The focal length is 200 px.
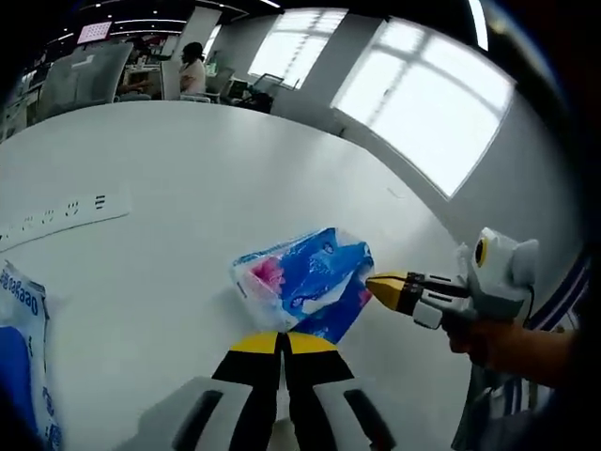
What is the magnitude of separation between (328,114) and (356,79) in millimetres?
632

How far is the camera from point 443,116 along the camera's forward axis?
1.20 m

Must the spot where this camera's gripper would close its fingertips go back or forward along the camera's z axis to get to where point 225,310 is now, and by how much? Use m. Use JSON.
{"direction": "forward", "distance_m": 0.035}

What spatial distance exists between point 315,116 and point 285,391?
9.368 feet

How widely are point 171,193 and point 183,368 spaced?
205mm

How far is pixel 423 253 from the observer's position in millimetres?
412

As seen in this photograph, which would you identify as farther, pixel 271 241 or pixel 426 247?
pixel 426 247

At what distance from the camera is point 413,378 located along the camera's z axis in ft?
0.57

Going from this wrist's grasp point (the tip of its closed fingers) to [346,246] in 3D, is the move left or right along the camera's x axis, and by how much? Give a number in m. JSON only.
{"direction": "right", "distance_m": 0.051}

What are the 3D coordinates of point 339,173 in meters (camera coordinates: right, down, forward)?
(0.115, -0.165, 0.475)

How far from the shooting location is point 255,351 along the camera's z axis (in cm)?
8.3

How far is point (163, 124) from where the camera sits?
337mm

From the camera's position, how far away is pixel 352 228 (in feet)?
1.07

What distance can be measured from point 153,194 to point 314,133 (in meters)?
0.63

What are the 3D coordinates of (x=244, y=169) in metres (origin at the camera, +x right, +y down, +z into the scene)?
(-0.083, -0.117, 0.316)

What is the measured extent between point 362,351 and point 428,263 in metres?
0.33

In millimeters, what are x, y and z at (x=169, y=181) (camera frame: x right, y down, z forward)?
(-172, -79, 230)

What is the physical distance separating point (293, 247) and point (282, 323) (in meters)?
0.06

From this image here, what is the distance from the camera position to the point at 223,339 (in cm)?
14.2

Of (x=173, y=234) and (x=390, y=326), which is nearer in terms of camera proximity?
(x=173, y=234)

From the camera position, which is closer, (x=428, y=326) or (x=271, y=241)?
(x=428, y=326)

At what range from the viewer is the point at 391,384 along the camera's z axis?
0.16 meters

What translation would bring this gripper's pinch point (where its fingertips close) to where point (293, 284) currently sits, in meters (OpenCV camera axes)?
(0.002, -0.020, 0.009)

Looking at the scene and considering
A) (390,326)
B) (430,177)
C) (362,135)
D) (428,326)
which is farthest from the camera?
(362,135)

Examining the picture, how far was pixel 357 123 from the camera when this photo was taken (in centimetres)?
198.4

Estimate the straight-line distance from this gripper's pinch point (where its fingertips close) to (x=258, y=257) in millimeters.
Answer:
46

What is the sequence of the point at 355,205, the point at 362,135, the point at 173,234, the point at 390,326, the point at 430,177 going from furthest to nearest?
the point at 362,135
the point at 430,177
the point at 355,205
the point at 390,326
the point at 173,234
